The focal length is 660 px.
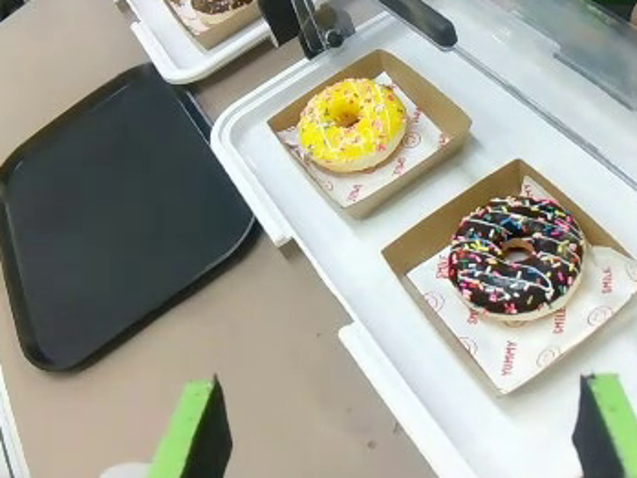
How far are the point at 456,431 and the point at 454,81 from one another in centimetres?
32.1

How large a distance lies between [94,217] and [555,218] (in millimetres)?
448

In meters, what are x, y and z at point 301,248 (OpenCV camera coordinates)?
(-0.014, 0.007, 0.509)

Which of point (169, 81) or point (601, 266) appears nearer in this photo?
point (601, 266)

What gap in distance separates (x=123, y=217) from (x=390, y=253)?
0.968ft

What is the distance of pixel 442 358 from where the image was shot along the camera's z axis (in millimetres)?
439

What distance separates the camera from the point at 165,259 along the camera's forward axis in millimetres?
583

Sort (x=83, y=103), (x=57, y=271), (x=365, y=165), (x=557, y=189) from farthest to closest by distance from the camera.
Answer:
1. (x=83, y=103)
2. (x=57, y=271)
3. (x=365, y=165)
4. (x=557, y=189)

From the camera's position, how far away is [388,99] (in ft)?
1.794

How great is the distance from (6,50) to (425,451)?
35.46 inches

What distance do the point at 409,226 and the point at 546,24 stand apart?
0.672 ft

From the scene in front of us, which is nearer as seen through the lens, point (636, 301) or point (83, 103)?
point (636, 301)

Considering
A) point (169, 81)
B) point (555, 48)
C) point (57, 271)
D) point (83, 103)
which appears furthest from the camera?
point (83, 103)

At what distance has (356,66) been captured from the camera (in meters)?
0.599

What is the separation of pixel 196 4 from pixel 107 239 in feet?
1.024

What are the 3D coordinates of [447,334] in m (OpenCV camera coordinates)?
(0.088, 0.066, 0.447)

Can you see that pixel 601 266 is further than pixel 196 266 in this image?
No

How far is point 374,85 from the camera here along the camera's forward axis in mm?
559

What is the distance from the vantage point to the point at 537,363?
1.349 feet

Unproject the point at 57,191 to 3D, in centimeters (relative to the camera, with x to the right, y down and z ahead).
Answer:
(-29.1, -4.9, 69.4)

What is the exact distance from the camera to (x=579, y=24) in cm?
35.0

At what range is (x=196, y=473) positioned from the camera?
0.118 m

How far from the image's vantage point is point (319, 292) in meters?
0.510
